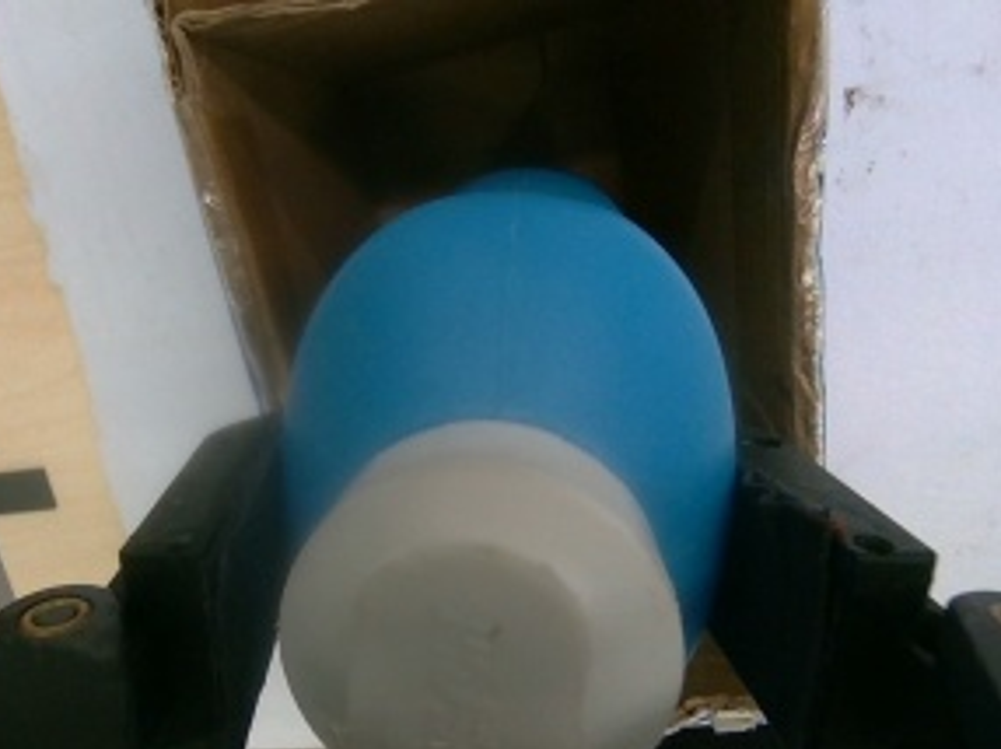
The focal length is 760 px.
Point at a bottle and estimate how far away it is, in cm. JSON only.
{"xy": [512, 439], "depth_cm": 6.8}
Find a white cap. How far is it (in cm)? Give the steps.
Pixel: (481, 614)
Edge pixels: (281, 619), (677, 619)
Size in the image = 677 - 281 = 396 px
True size: about 3.4 cm
Distance = focal length * true size / size in the image = 760 * 3.4 / 396 = 6.5 cm
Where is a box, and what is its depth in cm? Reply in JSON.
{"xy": [358, 99], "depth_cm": 27.7}
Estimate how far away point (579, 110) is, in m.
0.268
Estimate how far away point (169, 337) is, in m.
0.319
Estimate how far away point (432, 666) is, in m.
0.062
